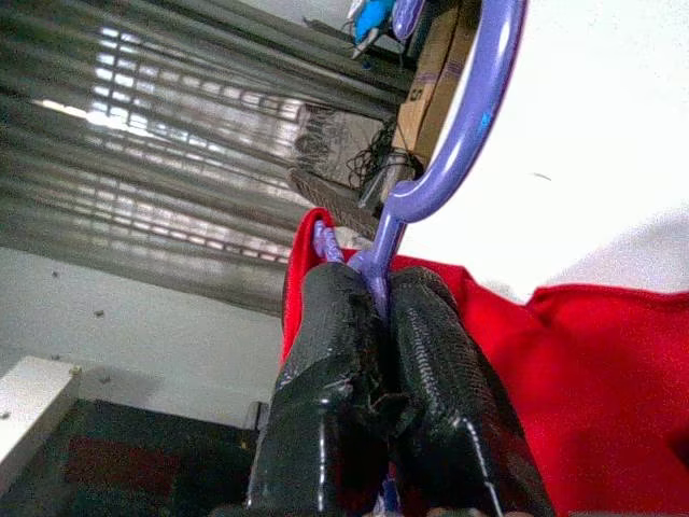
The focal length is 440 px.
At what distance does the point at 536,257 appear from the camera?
0.997 ft

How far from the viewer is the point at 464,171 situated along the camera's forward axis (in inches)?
2.67

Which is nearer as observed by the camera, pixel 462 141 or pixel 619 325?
pixel 462 141

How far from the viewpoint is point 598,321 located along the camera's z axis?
0.761 ft

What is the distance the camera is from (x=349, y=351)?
63mm

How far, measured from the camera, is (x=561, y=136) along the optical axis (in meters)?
0.32

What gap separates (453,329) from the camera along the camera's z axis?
7.0cm

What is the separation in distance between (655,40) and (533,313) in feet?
0.58

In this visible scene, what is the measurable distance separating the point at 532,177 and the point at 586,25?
0.12 metres

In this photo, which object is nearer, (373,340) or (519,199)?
(373,340)

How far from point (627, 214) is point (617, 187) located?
2.1 cm

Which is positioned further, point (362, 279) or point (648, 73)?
point (648, 73)

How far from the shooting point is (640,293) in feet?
0.69

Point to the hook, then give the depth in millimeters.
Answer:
(474, 97), 65 millimeters

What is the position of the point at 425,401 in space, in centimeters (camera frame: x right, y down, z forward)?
(1.1, 2.0, 6.1)

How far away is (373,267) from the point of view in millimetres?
90

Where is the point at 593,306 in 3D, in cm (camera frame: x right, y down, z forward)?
(13.6, 2.8, 23.8)

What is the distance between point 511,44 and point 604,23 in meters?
0.32
